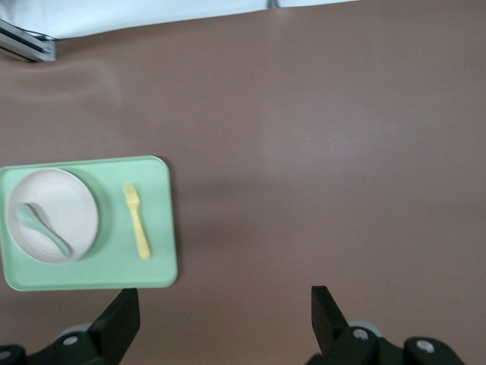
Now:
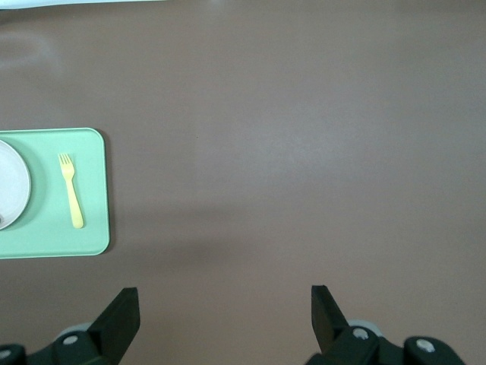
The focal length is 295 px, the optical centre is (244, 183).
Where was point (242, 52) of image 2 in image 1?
[311, 64]
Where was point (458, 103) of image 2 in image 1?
out of view
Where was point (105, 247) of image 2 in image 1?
[174, 278]
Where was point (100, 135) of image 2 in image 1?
[164, 163]
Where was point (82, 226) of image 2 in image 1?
[149, 256]
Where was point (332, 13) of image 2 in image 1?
[413, 12]
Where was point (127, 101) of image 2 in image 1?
[190, 125]
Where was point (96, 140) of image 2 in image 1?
[160, 168]
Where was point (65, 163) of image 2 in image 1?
[130, 192]
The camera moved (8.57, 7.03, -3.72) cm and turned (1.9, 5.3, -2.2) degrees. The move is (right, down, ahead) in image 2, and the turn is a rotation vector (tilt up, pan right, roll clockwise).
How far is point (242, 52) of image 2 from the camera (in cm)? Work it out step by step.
Same point in image 1: (311, 64)
Lens distortion: small
Without the rotation = (311, 64) rotated by (-1.9, -5.3, 2.2) degrees = (286, 79)
Parallax in x = 286 - 242 = 44 px
Pixels from centre = 286 - 244 = 42 px
Depth = (focal length * move right - pixels from centre * move ahead) / parallax = (295 * 8.57 - 42 * (-3.72)) / 44 = (2528.15 - (-156.24)) / 44 = 2684.39 / 44 = 61.0 cm
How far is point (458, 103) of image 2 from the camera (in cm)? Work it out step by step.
Same point in image 1: out of view, so can't triangulate
Depth by eye ~ 60.6 cm
